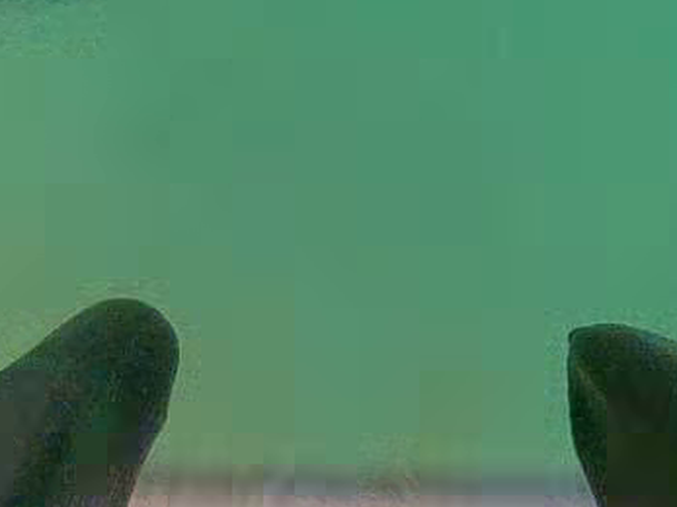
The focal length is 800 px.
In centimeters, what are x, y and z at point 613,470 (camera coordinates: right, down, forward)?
(3.1, 2.5, 9.1)

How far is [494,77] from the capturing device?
0.129 meters

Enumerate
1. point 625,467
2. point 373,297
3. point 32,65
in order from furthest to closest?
point 373,297 > point 32,65 > point 625,467

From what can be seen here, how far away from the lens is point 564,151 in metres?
0.135

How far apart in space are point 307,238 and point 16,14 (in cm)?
5.9

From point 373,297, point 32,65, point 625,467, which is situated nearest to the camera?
point 625,467

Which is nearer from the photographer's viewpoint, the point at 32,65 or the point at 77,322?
the point at 77,322

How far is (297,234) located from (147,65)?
0.038 meters

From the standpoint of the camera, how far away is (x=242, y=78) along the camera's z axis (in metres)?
0.126

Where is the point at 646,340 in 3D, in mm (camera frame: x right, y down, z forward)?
(34, 10, 90)

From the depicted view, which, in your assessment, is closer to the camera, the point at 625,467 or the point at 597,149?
the point at 625,467

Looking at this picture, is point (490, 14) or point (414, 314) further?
point (414, 314)

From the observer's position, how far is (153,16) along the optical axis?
120mm

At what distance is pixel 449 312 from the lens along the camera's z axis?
14.7 centimetres

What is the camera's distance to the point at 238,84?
0.126m

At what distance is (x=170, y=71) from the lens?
12.4 centimetres

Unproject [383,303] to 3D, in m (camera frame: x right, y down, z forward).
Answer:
(0.008, 0.009, 0.146)

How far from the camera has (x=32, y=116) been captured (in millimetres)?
125

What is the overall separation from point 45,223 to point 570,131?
3.53 inches

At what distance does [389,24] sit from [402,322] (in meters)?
0.054

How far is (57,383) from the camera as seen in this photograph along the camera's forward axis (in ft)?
0.239

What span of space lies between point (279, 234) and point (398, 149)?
2.5cm
